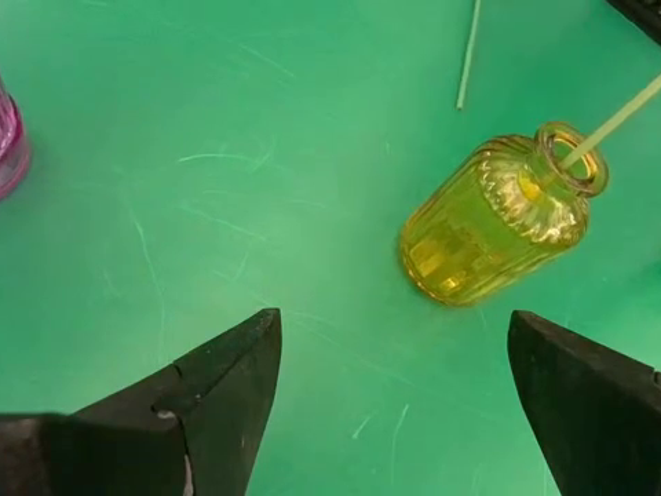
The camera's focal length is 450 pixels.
The yellow vase located at 495,219 is at a depth of 18.4 centimeters.
Relative to the surface at 13,81, the surface at 599,272 is further back by 9.3 centimeters.
The range from the camera to the surface at 289,474 is 17.9 centimeters.
The segment joining the surface at 289,474 and the yellow vase located at 495,219 has a length of 13.4 centimeters.
The surface at 305,161 sits 25.3 centimeters from the camera.
The distance from the camera to the surface at 609,283 is 30.2 centimeters.
In this photo, of the surface at 79,167 and the surface at 13,352, the one closer to the camera is the surface at 13,352.
